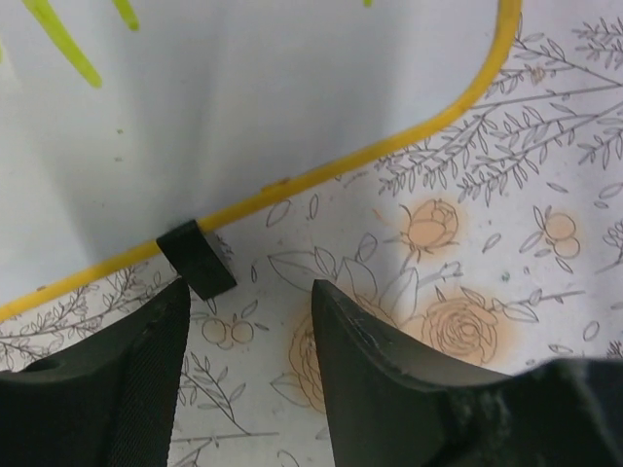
How far is the whiteboard at (59, 124) from the end of the gripper fingers? -> Looks like 8.3 cm.
